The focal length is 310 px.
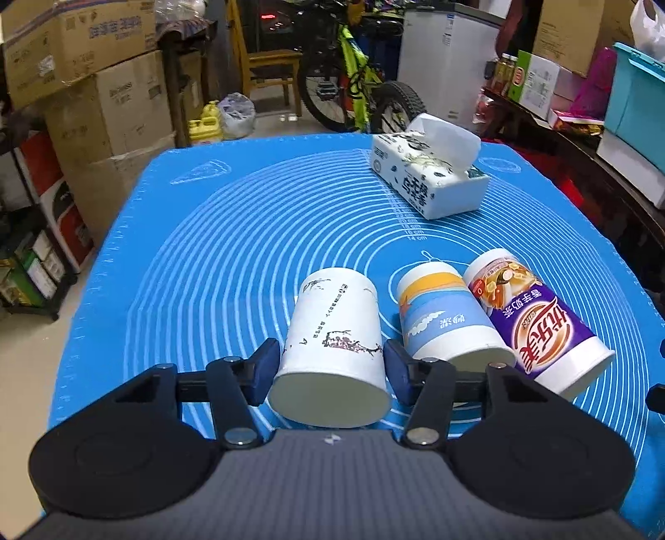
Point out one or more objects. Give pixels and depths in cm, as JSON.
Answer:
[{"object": "bicycle", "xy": [358, 92], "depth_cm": 97.0}, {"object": "purple cup", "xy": [540, 324], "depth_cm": 14.9}, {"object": "blue mat", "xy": [233, 249], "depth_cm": 28.7}, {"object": "blue-and-yellow cup", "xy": [447, 322], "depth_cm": 15.4}, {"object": "white tissue box", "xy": [430, 177], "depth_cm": 30.3}]

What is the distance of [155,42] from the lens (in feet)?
2.27

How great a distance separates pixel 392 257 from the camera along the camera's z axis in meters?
0.29

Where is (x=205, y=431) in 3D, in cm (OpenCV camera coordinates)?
(-8.2, 10.3, 16.9)

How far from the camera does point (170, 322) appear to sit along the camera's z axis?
0.22 metres

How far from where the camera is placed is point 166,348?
20.9 centimetres

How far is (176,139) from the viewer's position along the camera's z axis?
1036 millimetres

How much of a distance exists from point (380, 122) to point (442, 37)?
72.4 cm

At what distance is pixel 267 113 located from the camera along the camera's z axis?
73.76 inches

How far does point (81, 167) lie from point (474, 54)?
1.55 m

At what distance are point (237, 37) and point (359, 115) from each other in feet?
3.52

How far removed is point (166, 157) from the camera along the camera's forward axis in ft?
1.41

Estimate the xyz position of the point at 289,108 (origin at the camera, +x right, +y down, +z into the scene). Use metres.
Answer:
(-0.302, -1.131, 1.927)

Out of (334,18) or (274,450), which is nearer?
(274,450)

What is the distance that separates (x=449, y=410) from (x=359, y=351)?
2.44 inches

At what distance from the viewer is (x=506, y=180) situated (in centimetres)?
42.6

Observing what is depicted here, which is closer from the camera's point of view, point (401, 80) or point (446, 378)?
point (446, 378)

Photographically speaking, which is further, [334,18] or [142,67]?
[334,18]
